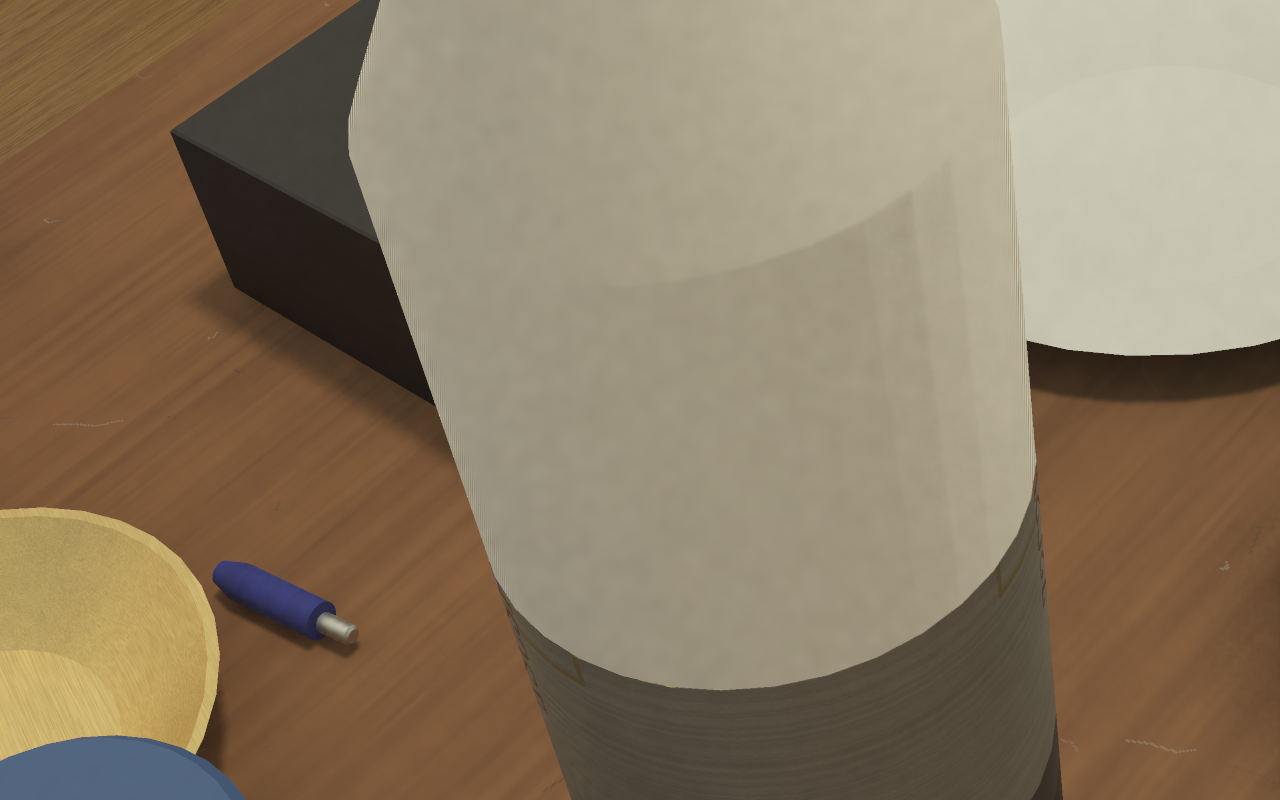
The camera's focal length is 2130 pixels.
**is the spot at pixel (107, 729) further away than 300 mm from cam
Write 1 for yes and 0 for no.**
1

**What's the depth to the spot at pixel (774, 793)?**
322 mm

**Camera-to-plug seen at (282, 602) range?**
537 mm

